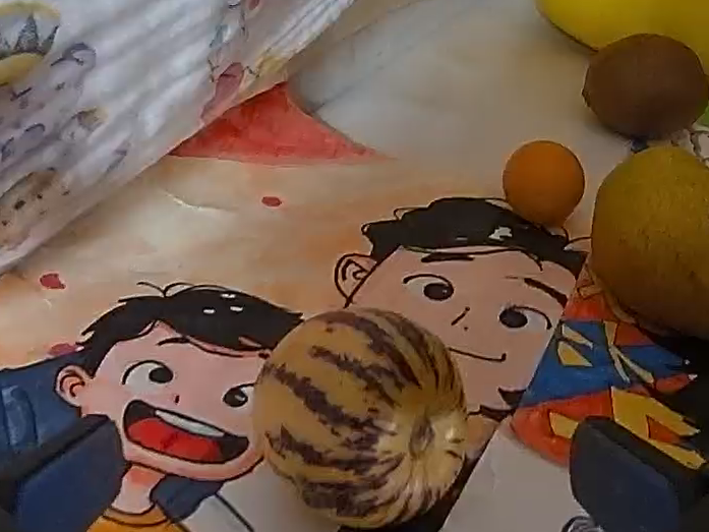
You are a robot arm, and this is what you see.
Query: Someone faces the lens and wants the mango located at [670, 257]. Starting from the striped melon located at [360, 415], which way should they reach, their left or right?
Result: left
Query: If the photo is trimmed a little at a time from the top, which of the striped melon located at [360, 415] or the mango located at [670, 257] gets cut off first?
Result: the mango
Query: On a slide of this picture viewed from its reverse side, which way from the striped melon located at [360, 415] is the mango located at [670, 257], right or left?
Result: left
Query: A scanner reads this picture one horizontal line at a time, beginning with the top line. Which of the striped melon located at [360, 415] or the mango located at [670, 257] does it reach first?
Result: the mango
